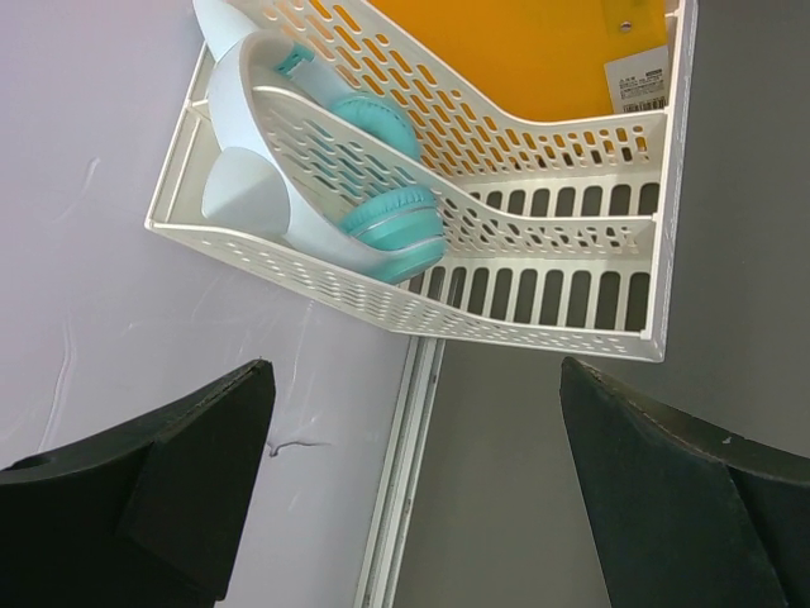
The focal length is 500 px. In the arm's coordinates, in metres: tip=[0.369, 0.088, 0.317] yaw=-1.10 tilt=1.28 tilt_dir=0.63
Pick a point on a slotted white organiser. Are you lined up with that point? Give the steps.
Slotted white organiser: at (580, 208)
Where the gripper would land, going straight down: (597, 448)
Error right in the image ≈ 0.014 m (measured in the arm's xy plane; from this camera angle, the point appears left of the landing spot)
Error up in the image ≈ 0.207 m
Image right, in the arm's axes = (cos(yaw), sin(yaw)) = (cos(-1.10), sin(-1.10)) = (0.454, -0.891)
Image up, in the arm's axes = (-sin(yaw), cos(yaw)) = (0.891, 0.454)
Move = error right * image right + error up * image up = 0.014 * (0.454, -0.891) + 0.207 * (0.891, 0.454) = (0.191, 0.082) m
New position = tip + move = (0.369, 0.088) + (0.191, 0.082) = (0.560, 0.170) m
Distance to move = sqrt(0.191^2 + 0.082^2) = 0.208 m
Lined up (within 0.02 m)? 0.208 >= 0.02, so no
